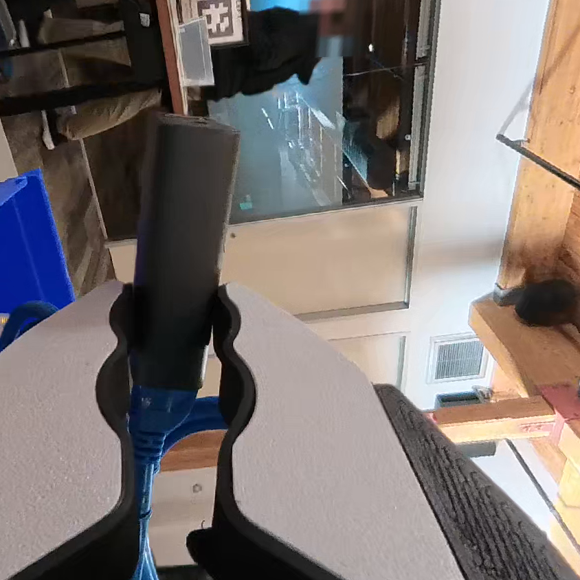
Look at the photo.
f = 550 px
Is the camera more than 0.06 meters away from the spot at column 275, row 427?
Yes

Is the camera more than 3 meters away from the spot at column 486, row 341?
Yes

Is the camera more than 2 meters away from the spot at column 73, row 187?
Yes

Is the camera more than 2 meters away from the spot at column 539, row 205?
Yes

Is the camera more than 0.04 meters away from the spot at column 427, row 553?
Yes

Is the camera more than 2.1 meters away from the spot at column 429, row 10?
Yes

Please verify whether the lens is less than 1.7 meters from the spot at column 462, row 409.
No

